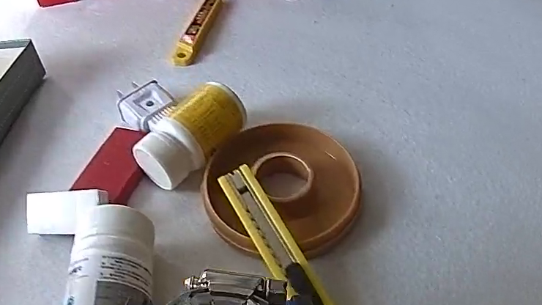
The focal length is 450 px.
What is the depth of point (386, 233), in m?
0.221
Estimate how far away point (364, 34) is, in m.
0.333
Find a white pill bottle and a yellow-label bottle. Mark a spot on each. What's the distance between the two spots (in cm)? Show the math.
White pill bottle: at (108, 270), depth ≈ 18.1 cm
Yellow-label bottle: at (192, 129), depth ≈ 23.7 cm
Difference in the image plane ≈ 7.3 cm
Depth difference = 23.7 - 18.1 = 5.6 cm
Total distance = √(difference in the image plane² + depth difference²) = √(7.3² + 5.6²) = 9.2 cm
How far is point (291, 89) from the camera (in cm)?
29.8
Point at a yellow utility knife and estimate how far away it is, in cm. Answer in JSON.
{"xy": [273, 234], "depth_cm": 20.3}
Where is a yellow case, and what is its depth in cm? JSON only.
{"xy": [195, 28], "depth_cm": 34.6}
